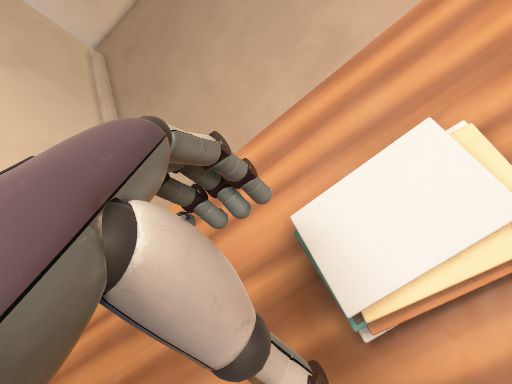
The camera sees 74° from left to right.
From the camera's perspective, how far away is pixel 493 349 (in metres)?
0.209

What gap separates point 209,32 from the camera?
1.817 metres

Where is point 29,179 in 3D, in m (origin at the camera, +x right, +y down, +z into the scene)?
(-0.048, -0.003, 0.072)

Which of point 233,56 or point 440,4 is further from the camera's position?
point 233,56

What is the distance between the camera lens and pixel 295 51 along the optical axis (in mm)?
1441

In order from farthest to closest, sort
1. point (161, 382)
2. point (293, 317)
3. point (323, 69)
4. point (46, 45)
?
point (46, 45), point (323, 69), point (161, 382), point (293, 317)

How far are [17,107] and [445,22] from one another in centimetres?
171.1

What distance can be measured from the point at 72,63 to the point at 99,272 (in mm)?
2426

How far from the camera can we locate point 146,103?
193.7 centimetres

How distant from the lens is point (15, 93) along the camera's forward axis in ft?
5.018

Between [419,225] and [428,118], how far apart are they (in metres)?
0.081

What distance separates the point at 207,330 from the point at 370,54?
1.011 feet

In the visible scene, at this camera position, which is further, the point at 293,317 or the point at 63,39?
the point at 63,39

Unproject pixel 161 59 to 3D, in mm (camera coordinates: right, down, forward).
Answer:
(-553, -775, 1993)

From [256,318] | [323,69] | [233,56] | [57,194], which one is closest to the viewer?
[57,194]

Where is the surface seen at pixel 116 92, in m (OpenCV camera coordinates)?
(-0.885, -0.631, 2.163)

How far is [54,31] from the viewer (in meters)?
2.144

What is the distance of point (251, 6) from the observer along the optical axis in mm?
1692

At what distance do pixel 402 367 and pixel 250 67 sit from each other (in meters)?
1.503

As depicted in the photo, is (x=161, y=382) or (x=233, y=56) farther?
(x=233, y=56)

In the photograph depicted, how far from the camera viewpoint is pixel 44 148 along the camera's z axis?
146.9cm

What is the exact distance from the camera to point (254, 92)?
1499mm

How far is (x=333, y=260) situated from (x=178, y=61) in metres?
1.879
